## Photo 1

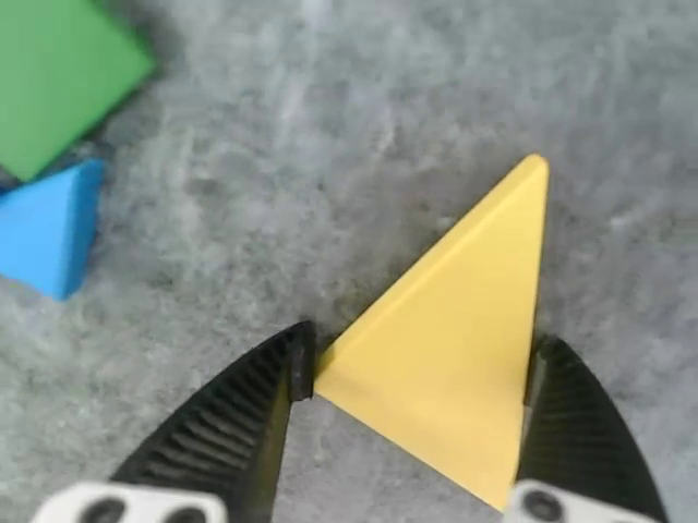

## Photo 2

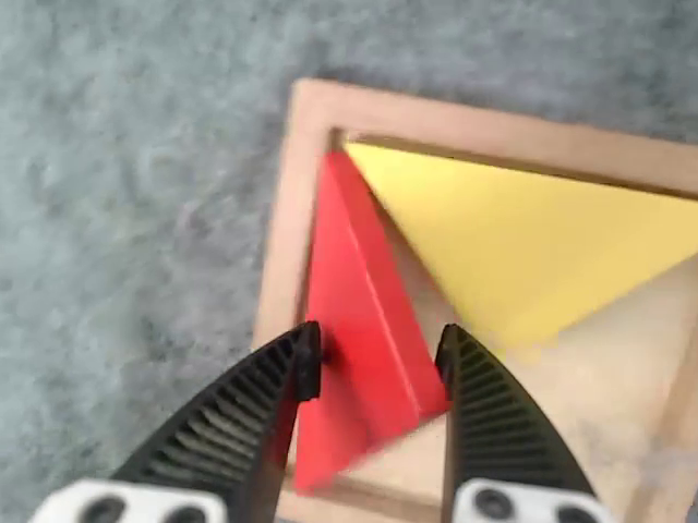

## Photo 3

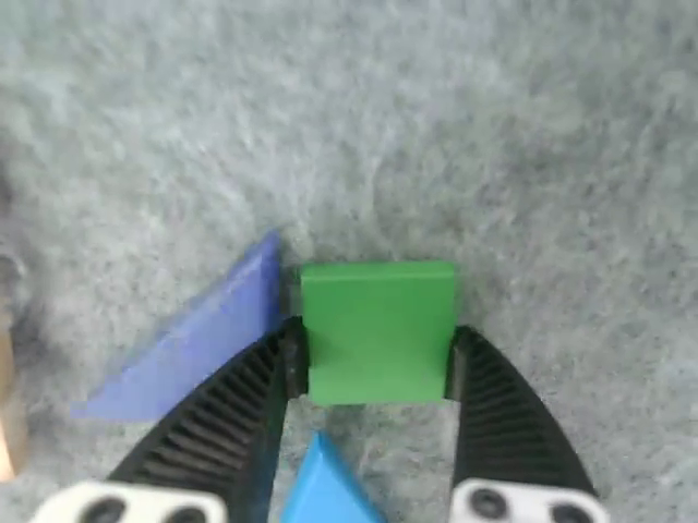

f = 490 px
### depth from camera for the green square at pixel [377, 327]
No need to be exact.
0.11 m

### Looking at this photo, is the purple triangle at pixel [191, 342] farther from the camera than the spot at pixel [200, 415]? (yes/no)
yes

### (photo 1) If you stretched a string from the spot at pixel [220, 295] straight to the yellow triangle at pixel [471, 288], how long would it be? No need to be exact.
0.06 m

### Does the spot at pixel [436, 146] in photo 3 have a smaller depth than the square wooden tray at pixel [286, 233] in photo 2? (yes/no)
yes

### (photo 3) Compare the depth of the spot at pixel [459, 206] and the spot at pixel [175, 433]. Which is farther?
the spot at pixel [459, 206]

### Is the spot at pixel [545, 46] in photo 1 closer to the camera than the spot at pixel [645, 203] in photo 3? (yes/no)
yes

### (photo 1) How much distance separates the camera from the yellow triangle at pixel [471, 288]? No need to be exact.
0.10 m

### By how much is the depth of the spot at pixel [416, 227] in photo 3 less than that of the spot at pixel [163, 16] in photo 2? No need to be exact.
0.02 m

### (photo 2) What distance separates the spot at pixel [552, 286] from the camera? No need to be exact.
0.12 m

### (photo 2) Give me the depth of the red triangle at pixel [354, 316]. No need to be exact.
0.12 m

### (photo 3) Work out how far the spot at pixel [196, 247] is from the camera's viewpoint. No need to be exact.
0.12 m

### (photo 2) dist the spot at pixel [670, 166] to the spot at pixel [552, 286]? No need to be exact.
0.04 m

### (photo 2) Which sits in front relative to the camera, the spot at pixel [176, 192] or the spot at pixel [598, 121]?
the spot at pixel [598, 121]

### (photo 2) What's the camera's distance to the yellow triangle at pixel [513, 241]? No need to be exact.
0.12 m

